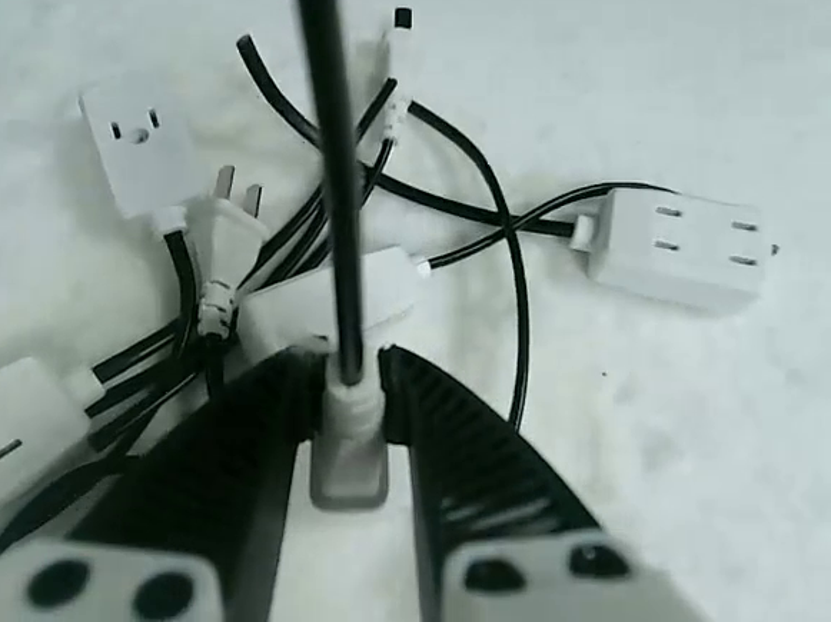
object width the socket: 3 cm
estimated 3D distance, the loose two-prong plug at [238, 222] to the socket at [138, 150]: 4 cm
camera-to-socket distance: 20 cm
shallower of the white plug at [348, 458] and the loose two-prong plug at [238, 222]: The white plug
